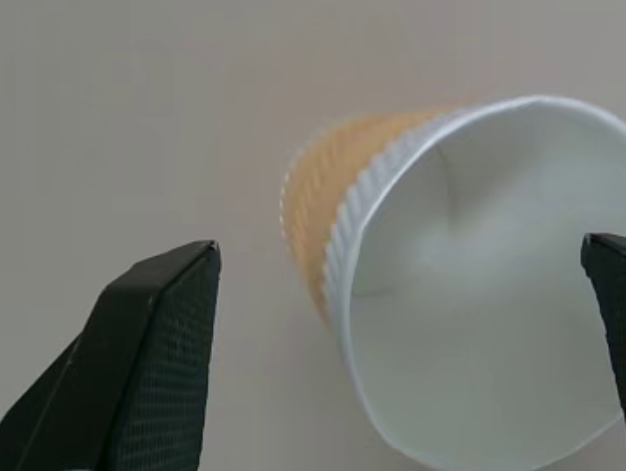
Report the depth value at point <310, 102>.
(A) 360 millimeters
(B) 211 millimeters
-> (B) 211 millimeters
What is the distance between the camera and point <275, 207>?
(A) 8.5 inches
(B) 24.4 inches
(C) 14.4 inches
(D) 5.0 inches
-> (A) 8.5 inches
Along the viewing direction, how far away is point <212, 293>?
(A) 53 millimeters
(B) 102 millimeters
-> (B) 102 millimeters
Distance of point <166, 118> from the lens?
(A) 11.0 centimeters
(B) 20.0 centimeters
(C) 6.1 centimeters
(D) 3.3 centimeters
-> (B) 20.0 centimeters
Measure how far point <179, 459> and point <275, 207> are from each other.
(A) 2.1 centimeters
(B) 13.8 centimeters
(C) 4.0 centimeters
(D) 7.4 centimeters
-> (B) 13.8 centimeters
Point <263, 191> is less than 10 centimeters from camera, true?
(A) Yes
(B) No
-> (B) No
